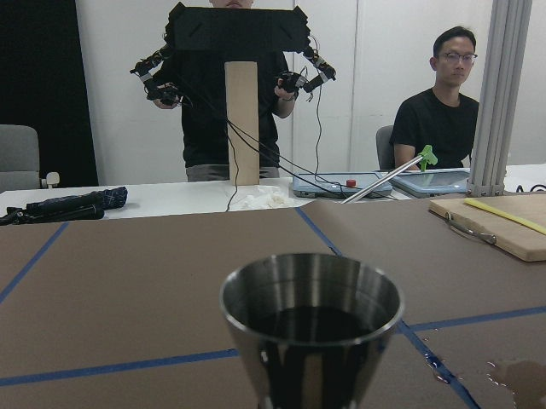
point (322, 268) distance to camera (m) ... 0.13
farther of point (2, 141) and point (144, 239) ... point (2, 141)
nearer to lens (point (334, 119) / point (250, 145)) ... point (250, 145)
distance from camera to point (81, 149) (m) ... 2.22
lens-to-point (86, 104) distance (m) ... 2.17
3D distance between point (86, 104) and point (250, 145) (m) ... 1.34
point (322, 268)–point (144, 239) distance (m) ... 0.52
